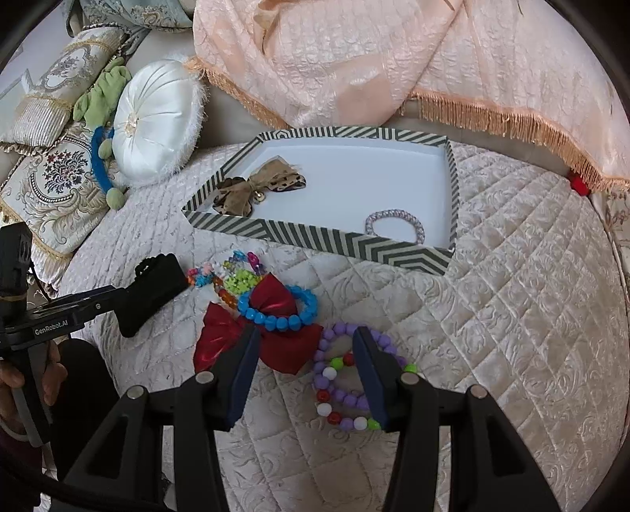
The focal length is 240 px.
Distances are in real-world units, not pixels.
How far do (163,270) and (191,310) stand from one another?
58mm

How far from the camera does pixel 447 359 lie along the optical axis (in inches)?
5.85

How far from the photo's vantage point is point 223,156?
19.31 inches

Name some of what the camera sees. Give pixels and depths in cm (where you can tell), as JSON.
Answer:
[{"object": "red bow", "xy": [291, 351], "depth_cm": 16.4}, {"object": "blue bead bracelet", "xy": [279, 319]}, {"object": "leopard bow", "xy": [259, 184], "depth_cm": 29.7}, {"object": "purple bead bracelet", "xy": [341, 394]}, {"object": "striped tray", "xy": [315, 240], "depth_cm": 22.7}, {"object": "pale bracelet", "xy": [395, 224]}]

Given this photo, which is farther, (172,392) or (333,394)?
(333,394)

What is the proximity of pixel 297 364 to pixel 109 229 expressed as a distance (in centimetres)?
60.7

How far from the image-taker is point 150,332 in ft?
0.75

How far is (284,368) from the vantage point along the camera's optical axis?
15.6 cm

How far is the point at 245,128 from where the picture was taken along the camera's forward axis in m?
0.53

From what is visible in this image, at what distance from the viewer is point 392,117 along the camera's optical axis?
13.49 inches

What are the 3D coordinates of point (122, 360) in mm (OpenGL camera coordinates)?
(-220, -110, -215)

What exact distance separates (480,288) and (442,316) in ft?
0.16

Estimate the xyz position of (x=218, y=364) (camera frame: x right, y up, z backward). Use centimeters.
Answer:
(-3.4, -3.7, -8.5)

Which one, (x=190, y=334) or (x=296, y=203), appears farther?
(x=296, y=203)

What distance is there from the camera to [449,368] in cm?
14.4

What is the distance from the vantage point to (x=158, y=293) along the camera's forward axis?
23.3 centimetres

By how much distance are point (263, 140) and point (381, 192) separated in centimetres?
26.8

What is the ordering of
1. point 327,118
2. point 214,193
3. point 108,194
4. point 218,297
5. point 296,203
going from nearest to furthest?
point 218,297, point 296,203, point 214,193, point 327,118, point 108,194
